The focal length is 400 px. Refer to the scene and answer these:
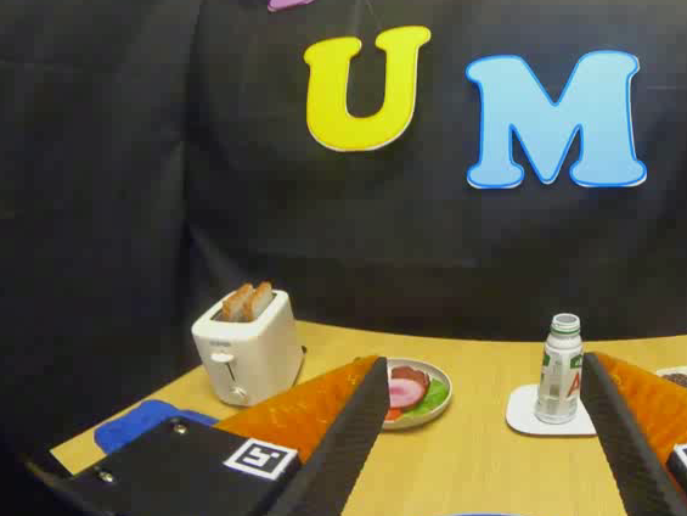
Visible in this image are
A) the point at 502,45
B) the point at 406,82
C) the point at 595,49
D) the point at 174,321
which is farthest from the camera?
the point at 174,321

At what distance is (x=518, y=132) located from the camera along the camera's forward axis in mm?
690

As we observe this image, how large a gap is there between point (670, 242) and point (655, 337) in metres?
0.27

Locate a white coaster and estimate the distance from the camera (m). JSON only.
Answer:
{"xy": [529, 415], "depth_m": 0.516}

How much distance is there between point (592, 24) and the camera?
1.787 ft

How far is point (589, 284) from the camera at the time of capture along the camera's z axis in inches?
27.94

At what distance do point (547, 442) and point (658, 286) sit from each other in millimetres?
480

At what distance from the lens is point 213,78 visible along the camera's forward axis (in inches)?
41.11

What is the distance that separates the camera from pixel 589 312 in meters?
0.73

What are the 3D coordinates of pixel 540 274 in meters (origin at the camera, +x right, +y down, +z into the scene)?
(0.402, 0.047, 0.754)

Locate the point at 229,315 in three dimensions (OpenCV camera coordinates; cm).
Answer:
(-20.7, 11.7, 67.8)

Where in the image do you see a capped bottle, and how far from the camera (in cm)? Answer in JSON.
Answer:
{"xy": [562, 369], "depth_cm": 44.4}

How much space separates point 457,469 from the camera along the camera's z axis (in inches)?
17.20

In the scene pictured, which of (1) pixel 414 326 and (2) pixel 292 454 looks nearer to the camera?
(2) pixel 292 454

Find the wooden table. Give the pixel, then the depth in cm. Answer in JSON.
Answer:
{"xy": [483, 471], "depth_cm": 42.2}

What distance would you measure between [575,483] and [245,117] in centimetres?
112.5

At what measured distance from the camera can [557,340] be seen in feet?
1.47

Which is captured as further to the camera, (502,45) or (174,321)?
(174,321)

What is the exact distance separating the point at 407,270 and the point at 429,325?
158 mm

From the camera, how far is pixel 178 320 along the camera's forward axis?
120.4 centimetres

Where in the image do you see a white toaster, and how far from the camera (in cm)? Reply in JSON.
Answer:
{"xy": [246, 349], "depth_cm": 59.1}
